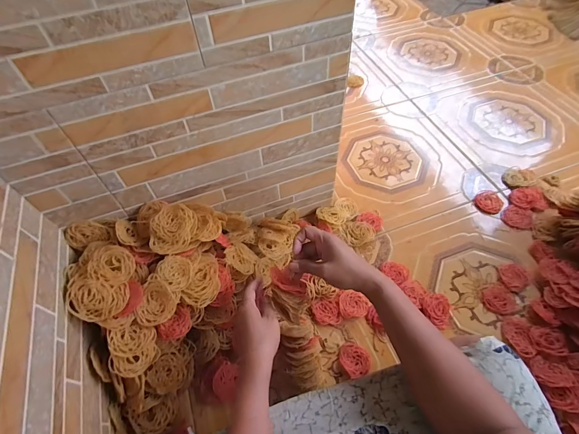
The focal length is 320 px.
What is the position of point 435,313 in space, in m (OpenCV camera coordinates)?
(0.275, 0.182, 0.612)

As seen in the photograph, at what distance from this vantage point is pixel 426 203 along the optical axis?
2.552 ft

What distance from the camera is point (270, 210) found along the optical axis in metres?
0.70

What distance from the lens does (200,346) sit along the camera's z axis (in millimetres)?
564

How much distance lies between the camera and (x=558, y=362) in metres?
0.55

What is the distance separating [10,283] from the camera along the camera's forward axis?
1.229 feet

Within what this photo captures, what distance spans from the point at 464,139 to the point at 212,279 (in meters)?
0.80

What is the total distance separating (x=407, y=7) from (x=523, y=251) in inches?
46.39

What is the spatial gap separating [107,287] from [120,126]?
0.23 m

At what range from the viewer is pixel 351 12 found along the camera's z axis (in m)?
0.43

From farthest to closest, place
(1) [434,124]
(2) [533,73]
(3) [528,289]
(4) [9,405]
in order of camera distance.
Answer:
1. (2) [533,73]
2. (1) [434,124]
3. (3) [528,289]
4. (4) [9,405]

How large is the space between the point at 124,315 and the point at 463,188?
771 mm

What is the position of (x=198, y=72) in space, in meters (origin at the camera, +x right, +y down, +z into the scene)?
(-0.116, -0.184, 0.412)

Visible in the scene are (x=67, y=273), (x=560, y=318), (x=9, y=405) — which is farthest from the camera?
(x=560, y=318)

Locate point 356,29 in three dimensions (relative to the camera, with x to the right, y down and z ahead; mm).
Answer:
(261, -735, 1279)

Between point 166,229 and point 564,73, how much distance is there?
4.330 ft

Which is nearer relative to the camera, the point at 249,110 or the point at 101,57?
the point at 101,57

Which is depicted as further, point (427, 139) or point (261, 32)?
point (427, 139)

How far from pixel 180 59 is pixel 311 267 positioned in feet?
1.06

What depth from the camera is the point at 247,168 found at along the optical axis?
57.9 cm

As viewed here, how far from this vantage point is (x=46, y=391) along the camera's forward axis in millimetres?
372

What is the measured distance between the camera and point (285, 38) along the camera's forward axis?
1.387 ft

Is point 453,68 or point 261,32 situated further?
point 453,68
